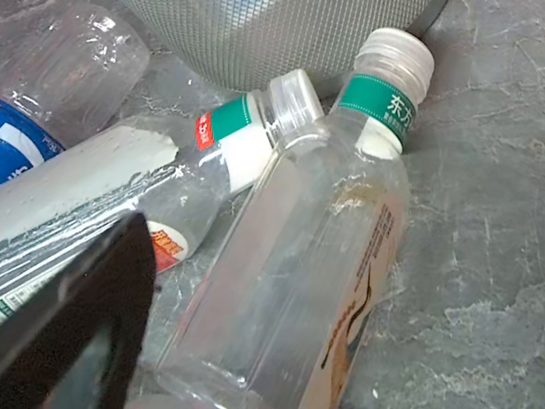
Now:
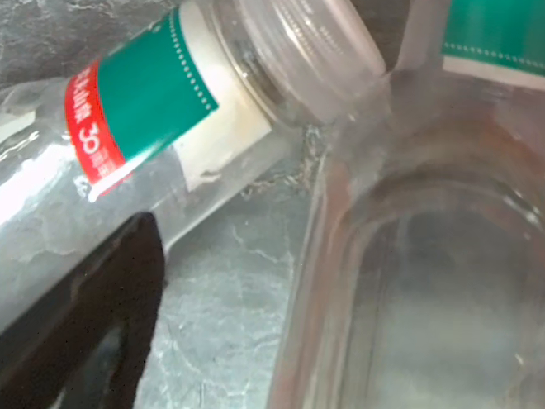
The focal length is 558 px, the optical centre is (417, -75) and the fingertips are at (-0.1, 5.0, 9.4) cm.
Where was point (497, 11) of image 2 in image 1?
[363, 94]
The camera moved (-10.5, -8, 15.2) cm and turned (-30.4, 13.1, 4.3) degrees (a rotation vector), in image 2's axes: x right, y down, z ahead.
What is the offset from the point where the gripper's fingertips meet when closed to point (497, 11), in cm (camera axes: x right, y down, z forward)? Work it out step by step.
Match in image 1: (363, 94)
Lens distortion: small
Corrected for the turn = (363, 94) rotated by (30.4, -13.1, -4.3) degrees = (230, -201)
Parallax in x = 230 − 497 = -267 px
Pixels from centre = 230 − 417 = -187 px
Depth = (focal length × move right − pixels from centre × move ahead) ÷ parallax = (558 × (-10.5) − (-187) × 15.2) ÷ (-267) = (-5859 − (-2842.4)) ÷ (-267) = -3016.6 ÷ (-267) = 11.3 cm
Right of the camera = (x − centre x) × depth ÷ focal length = (497 − 417) × 11.3 ÷ 558 = 1.6 cm
Down from the camera = (y − centre y) × depth ÷ focal length = (11 − (-75)) × 11.3 ÷ 558 = 1.7 cm
Offset = (right, down, depth) − fingertips = (1.6, 1.7, 11.3) − (-0.1, 5.0, 9.4) = (1.7, -3.3, 1.9) cm
Between the fingers? no
